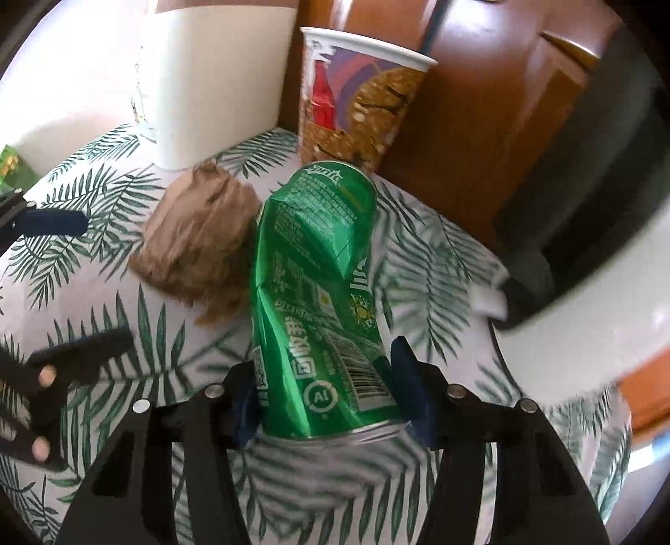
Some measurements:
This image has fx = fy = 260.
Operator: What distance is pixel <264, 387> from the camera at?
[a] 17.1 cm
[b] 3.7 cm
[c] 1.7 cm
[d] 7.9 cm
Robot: d
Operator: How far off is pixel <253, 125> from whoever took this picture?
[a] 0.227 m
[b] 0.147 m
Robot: a
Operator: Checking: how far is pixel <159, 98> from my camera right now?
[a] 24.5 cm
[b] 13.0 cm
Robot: b
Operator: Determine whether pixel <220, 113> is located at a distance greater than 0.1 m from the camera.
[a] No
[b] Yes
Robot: b
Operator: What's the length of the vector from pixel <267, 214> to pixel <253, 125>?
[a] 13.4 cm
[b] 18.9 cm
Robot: b
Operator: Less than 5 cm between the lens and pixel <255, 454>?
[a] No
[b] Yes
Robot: a
